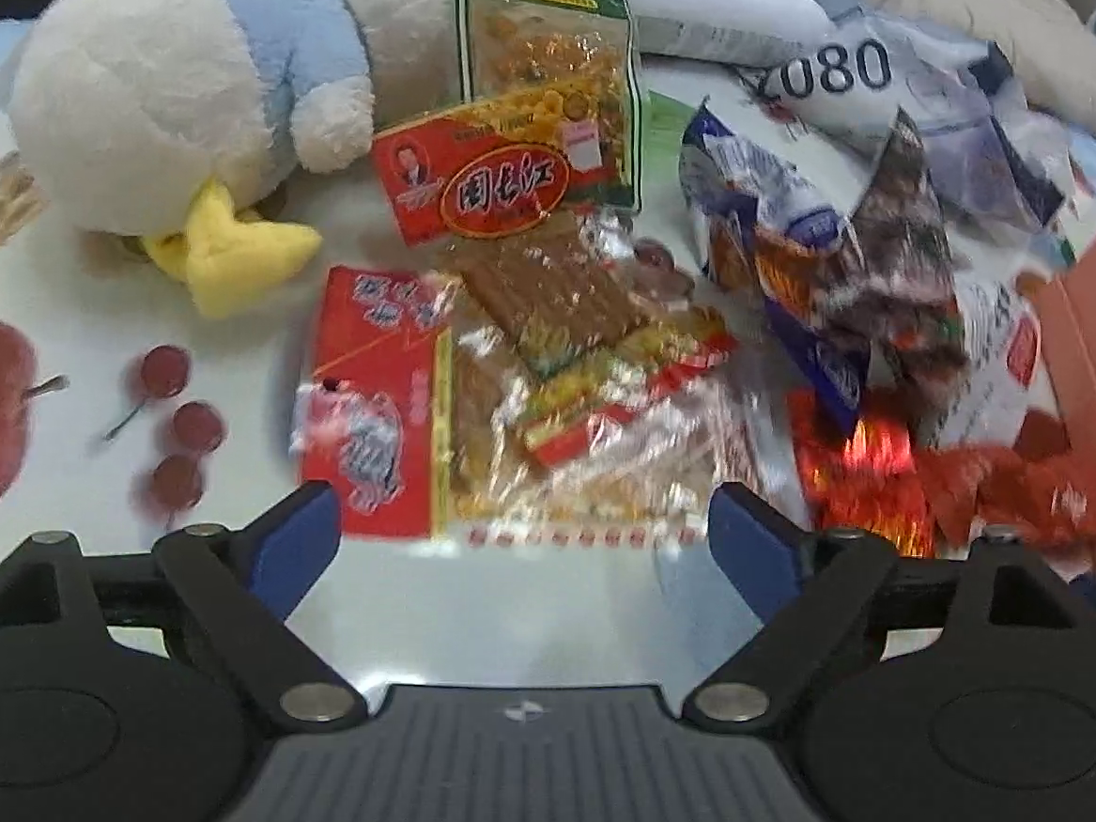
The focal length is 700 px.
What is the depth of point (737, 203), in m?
0.26
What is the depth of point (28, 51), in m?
0.17
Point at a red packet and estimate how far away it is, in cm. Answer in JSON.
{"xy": [482, 176], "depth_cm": 26.1}
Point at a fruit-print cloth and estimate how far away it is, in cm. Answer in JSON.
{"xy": [11, 265], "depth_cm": 22.5}
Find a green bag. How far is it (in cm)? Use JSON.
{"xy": [543, 21], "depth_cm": 27.1}
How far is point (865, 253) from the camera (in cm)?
24.3
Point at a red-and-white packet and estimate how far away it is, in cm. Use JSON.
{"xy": [372, 417], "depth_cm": 23.1}
